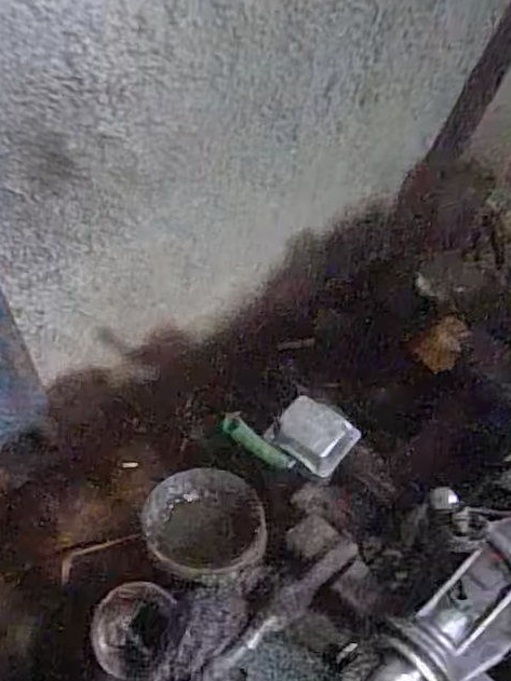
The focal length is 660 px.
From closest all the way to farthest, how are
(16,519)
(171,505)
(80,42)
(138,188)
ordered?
(171,505) → (80,42) → (138,188) → (16,519)

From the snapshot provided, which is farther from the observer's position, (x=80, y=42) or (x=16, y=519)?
(x=16, y=519)

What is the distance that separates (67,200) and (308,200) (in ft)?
2.04

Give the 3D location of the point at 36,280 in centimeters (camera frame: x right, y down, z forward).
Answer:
(-35.5, -9.6, 106.0)

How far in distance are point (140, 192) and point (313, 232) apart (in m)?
0.55

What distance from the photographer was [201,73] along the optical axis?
1.02 m

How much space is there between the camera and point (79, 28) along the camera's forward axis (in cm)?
84.8

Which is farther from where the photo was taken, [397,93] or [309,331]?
[309,331]

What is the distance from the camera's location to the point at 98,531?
1329 millimetres

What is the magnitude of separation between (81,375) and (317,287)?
1.924ft

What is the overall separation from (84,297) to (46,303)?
0.241 ft

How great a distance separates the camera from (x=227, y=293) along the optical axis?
1435mm

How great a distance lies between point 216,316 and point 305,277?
22.8 centimetres

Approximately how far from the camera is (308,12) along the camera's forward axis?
1065 millimetres

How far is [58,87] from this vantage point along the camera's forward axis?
0.88 meters

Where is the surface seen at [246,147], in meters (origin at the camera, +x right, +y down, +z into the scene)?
(-0.017, -0.328, 1.176)

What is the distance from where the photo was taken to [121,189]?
1053 millimetres

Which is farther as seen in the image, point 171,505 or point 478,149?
point 478,149

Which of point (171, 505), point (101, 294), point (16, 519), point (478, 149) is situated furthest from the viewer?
point (478, 149)

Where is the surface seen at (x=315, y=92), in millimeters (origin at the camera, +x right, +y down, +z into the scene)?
(101, -420, 1189)

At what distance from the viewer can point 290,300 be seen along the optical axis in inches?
61.52

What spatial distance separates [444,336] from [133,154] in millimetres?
858

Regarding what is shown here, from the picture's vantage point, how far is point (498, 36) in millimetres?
1372
